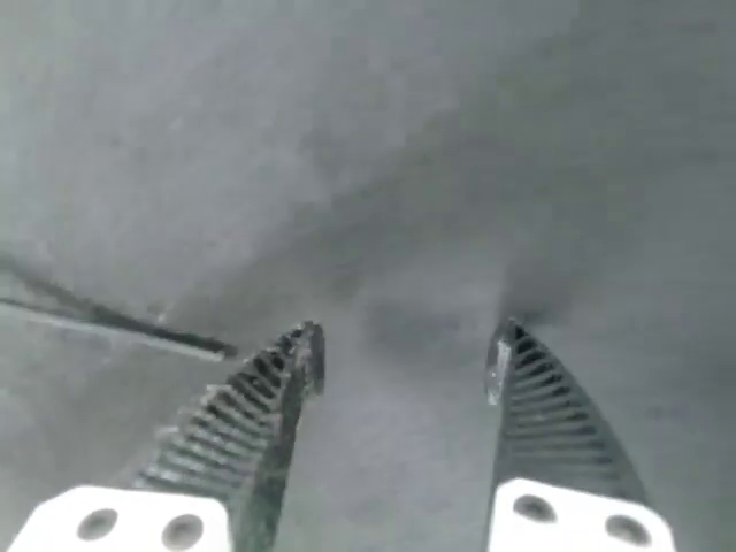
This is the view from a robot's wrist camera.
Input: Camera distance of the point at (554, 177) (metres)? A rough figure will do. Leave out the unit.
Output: 0.12
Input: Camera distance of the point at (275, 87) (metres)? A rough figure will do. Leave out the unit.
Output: 0.12
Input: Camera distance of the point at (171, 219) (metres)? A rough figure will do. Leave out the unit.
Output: 0.13
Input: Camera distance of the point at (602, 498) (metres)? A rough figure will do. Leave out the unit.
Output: 0.08
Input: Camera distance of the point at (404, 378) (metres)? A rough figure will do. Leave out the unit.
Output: 0.14
